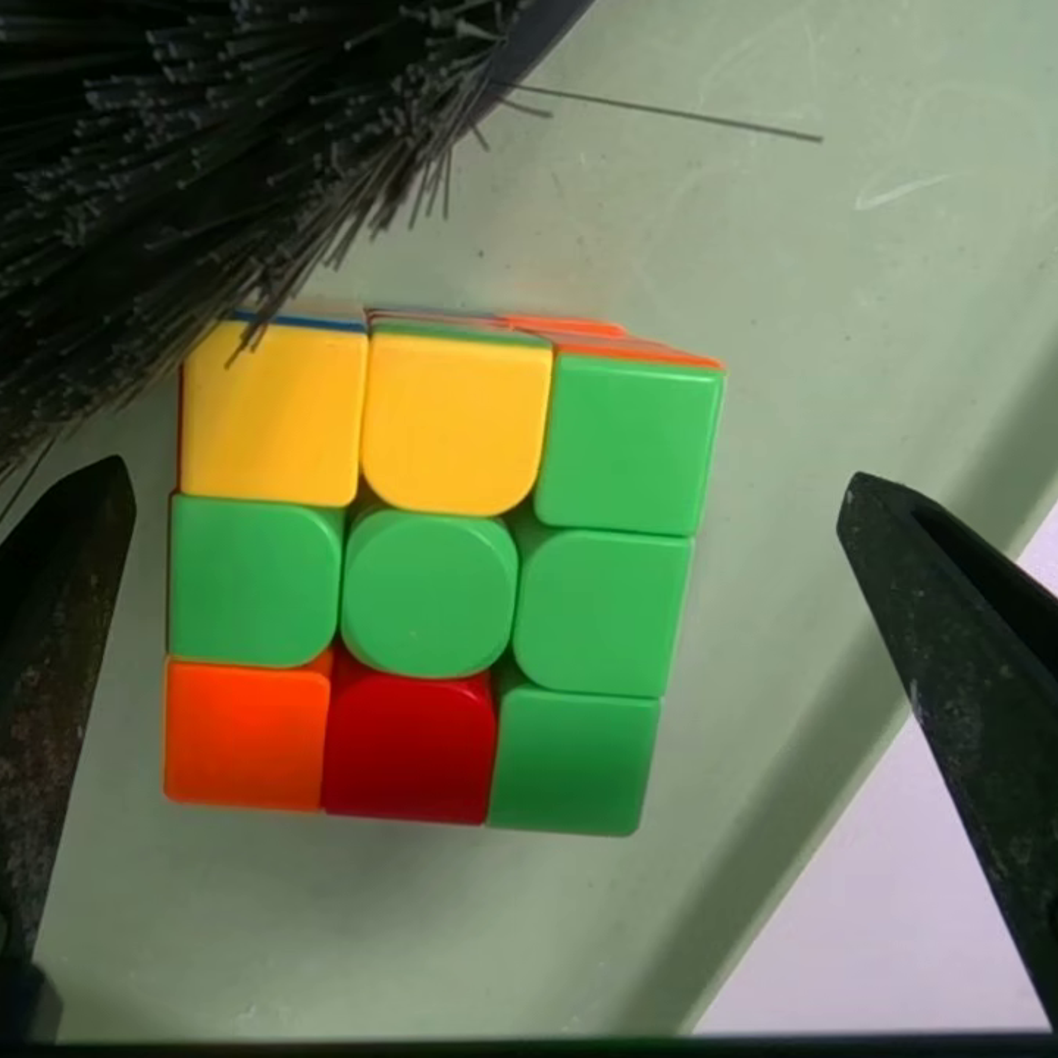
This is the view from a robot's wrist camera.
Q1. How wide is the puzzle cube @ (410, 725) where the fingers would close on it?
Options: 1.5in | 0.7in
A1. 0.7in

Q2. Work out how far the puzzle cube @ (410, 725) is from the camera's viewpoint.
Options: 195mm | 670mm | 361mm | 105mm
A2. 105mm

